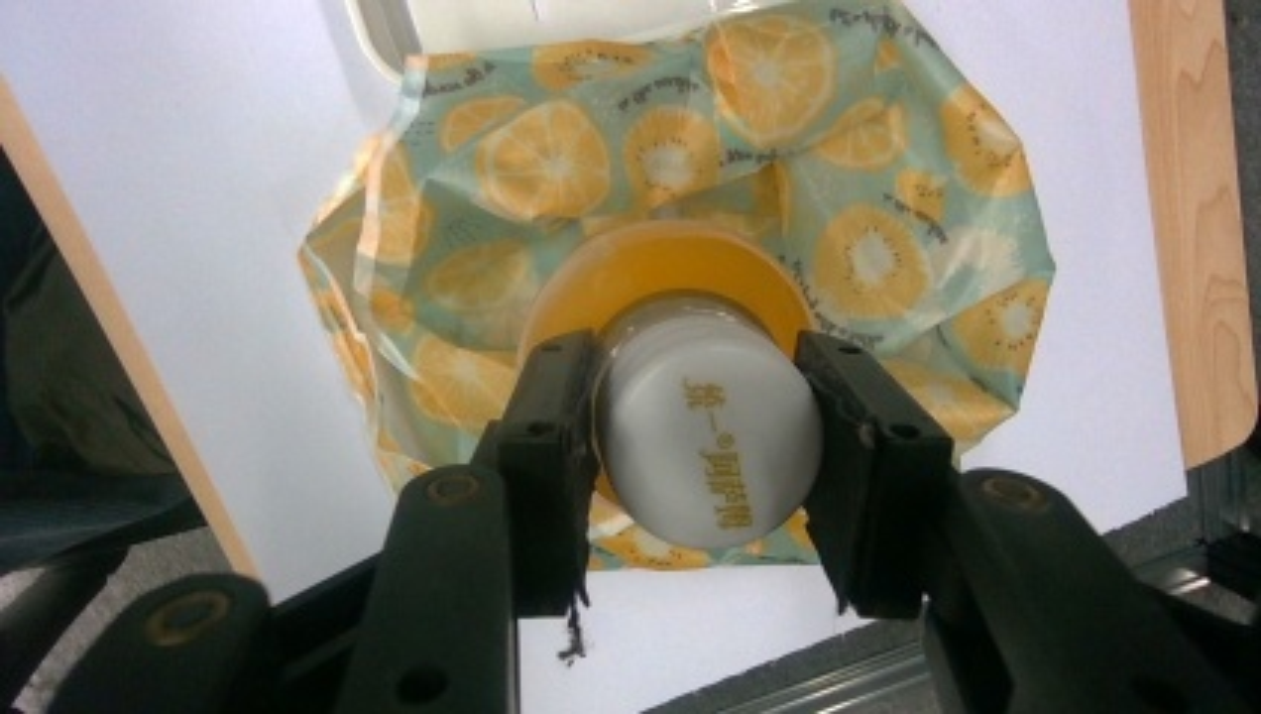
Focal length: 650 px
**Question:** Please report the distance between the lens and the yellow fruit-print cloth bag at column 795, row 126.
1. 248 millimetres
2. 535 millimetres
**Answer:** 1

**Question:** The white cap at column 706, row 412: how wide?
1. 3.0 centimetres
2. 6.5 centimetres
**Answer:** 1

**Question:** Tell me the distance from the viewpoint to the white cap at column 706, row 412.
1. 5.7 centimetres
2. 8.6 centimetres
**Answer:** 2

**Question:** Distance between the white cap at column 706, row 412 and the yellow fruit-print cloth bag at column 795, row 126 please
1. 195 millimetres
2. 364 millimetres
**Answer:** 1

